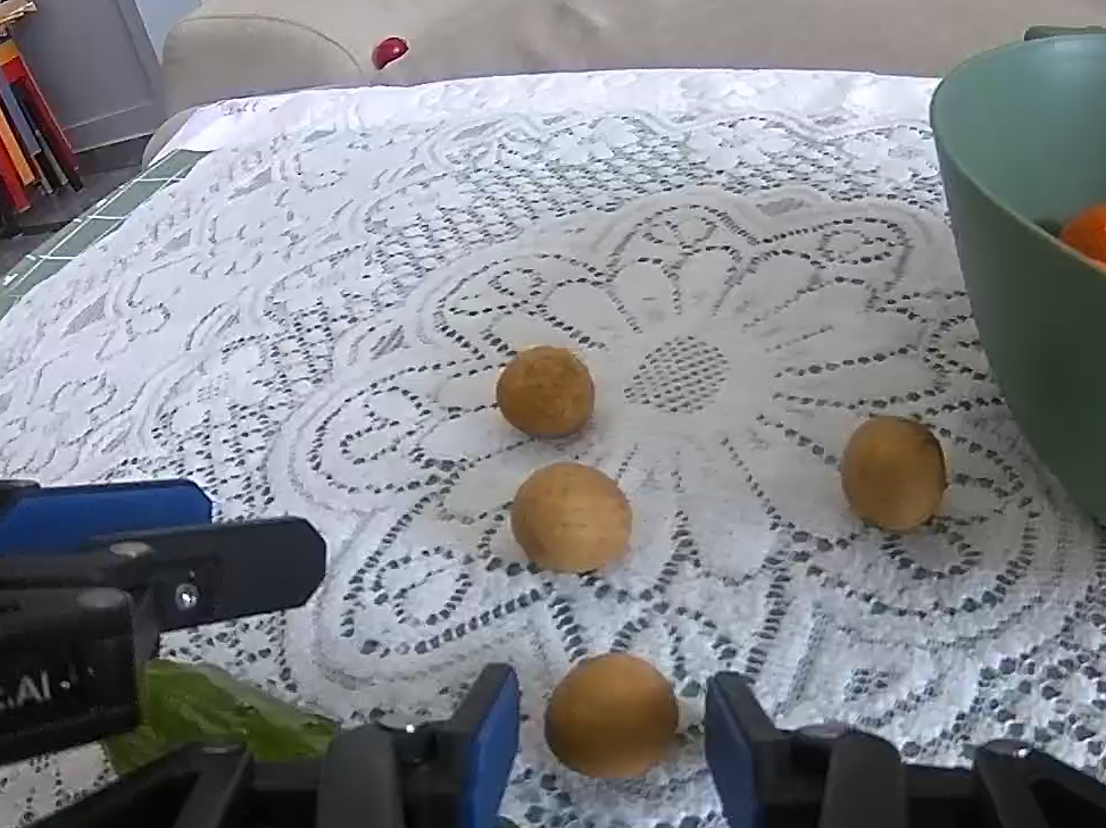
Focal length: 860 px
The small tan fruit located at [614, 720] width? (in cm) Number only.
2.5
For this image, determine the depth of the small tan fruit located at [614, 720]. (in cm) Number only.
15.6
